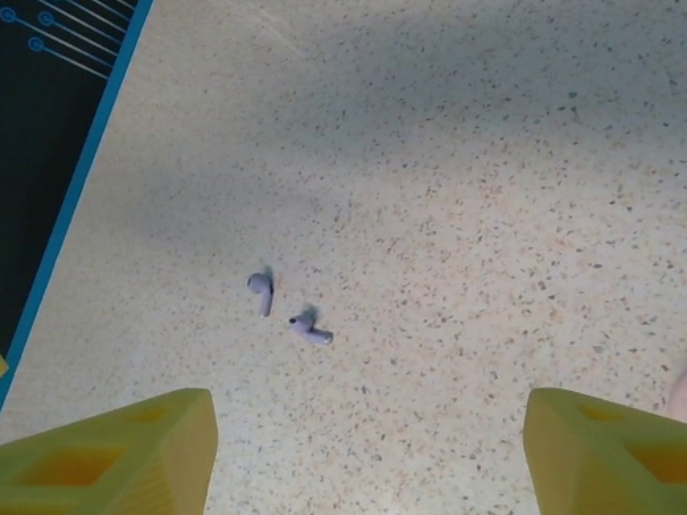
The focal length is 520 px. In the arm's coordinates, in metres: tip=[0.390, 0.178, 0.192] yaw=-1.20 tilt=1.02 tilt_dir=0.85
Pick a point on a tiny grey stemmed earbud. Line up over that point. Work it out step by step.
Tiny grey stemmed earbud: at (301, 322)
Spot straight below the gripper: (614, 425)
Offset right in the picture ≈ -0.180 m
Offset up in the picture ≈ 0.067 m
Picture right, in the arm's axes = (cos(yaw), sin(yaw)) = (cos(-1.20), sin(-1.20)) = (0.362, -0.932)
Picture up, in the arm's axes = (-sin(yaw), cos(yaw)) = (0.932, 0.362)
Move = offset right × picture right + offset up × picture up = -0.180 × (0.362, -0.932) + 0.067 × (0.932, 0.362) = (-0.003, 0.192) m
Goal = tip + move = (0.390, 0.178) + (-0.003, 0.192) = (0.387, 0.370) m
Length of the move = √((-0.003)² + 0.192²) = 0.192 m
Already lined up (within 0.02 m)? 0.192 ≥ 0.02, so no
